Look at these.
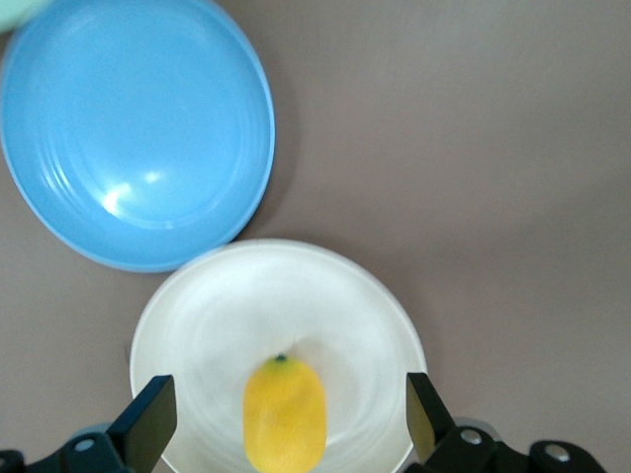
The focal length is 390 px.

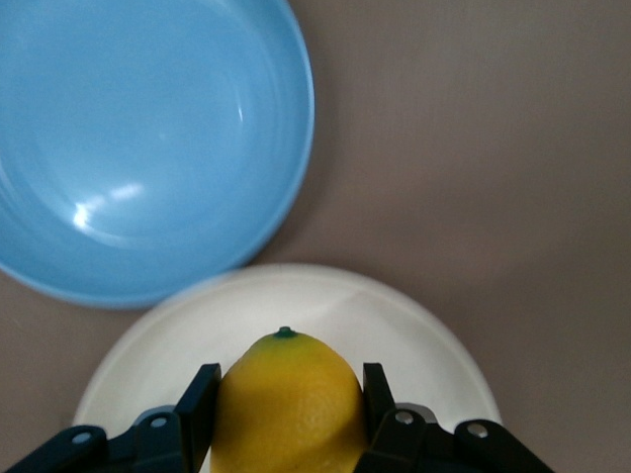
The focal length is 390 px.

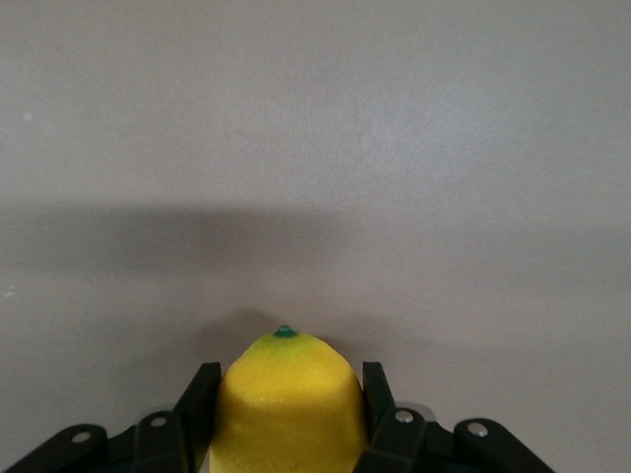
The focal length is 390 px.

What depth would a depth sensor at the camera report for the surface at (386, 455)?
The surface at (386, 455) lies at roughly 0.091 metres from the camera.
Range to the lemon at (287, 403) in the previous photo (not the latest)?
The camera is separated from the lemon at (287, 403) in the previous photo (not the latest) by 0.124 metres.
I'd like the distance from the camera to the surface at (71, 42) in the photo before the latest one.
As far as I can tell, the surface at (71, 42) in the photo before the latest one is 0.210 metres from the camera.
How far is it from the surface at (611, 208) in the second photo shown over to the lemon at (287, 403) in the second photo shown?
The direct distance between the surface at (611, 208) in the second photo shown and the lemon at (287, 403) in the second photo shown works out to 0.219 metres.
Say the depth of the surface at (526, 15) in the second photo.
The surface at (526, 15) in the second photo appears at a camera distance of 0.220 metres.
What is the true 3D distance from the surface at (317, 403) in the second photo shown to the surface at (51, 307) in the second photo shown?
Going straight from the surface at (317, 403) in the second photo shown to the surface at (51, 307) in the second photo shown covers 0.182 metres.
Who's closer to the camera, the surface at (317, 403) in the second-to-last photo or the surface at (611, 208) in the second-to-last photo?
Between the surface at (317, 403) in the second-to-last photo and the surface at (611, 208) in the second-to-last photo, the lens is nearest to the surface at (317, 403) in the second-to-last photo.
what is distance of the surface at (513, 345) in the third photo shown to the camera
The surface at (513, 345) in the third photo shown appears at a camera distance of 0.201 metres.
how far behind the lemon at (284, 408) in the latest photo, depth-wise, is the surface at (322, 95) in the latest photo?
Measured from the camera, the surface at (322, 95) in the latest photo sits behind the lemon at (284, 408) in the latest photo by 0.057 metres.
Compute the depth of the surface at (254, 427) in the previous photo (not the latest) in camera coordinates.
The distance between the camera and the surface at (254, 427) in the previous photo (not the latest) comes out to 0.122 metres.
